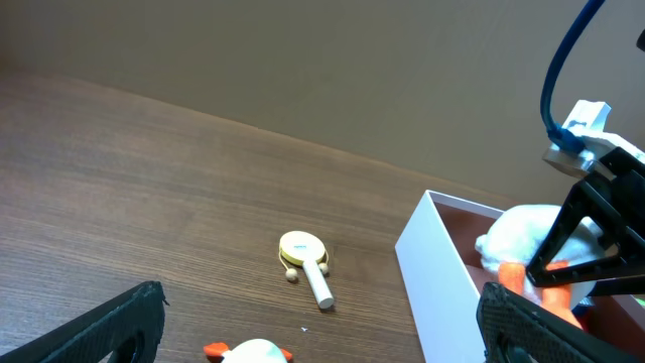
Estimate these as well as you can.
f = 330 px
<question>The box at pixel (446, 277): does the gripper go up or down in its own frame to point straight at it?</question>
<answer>To aim directly at the box at pixel (446, 277), the end effector must shift, in its own frame, down.</answer>
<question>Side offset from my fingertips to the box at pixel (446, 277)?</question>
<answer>Roughly 0.106 m to the right for the box at pixel (446, 277).</answer>
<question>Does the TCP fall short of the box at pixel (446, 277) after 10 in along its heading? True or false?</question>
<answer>false</answer>
